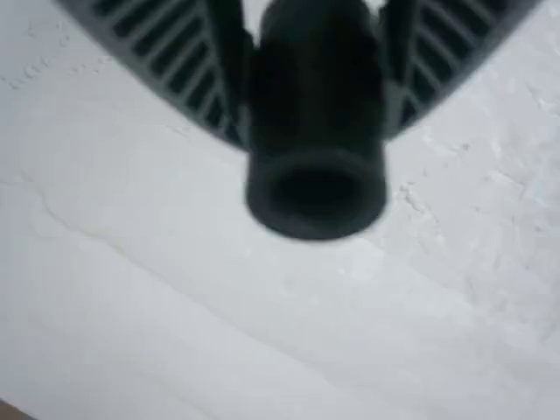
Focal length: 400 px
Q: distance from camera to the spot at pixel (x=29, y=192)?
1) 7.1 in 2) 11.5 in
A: 2
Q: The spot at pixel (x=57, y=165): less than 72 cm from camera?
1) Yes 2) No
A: 1
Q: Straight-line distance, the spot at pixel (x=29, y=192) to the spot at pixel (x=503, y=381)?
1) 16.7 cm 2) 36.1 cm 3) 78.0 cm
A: 2
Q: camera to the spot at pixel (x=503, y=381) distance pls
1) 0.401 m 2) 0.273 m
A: 2
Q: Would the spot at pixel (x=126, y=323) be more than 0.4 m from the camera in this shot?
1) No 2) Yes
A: 1
